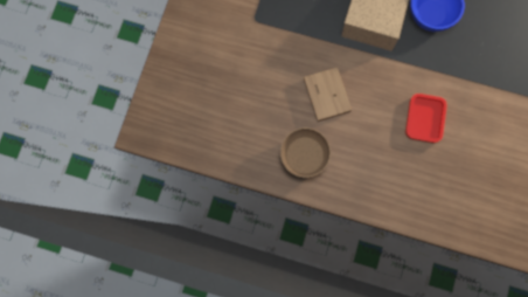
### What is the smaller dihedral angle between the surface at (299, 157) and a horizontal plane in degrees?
0

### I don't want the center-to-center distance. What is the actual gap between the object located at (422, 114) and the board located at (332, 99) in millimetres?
97

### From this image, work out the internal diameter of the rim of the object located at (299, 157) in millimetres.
80

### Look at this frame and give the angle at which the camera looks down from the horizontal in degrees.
80

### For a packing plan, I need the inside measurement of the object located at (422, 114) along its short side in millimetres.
51

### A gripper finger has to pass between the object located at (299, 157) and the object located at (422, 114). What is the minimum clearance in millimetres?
137

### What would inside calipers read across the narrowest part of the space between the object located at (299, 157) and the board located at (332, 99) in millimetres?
23

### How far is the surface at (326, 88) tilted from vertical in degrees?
89

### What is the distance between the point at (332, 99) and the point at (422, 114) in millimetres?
158

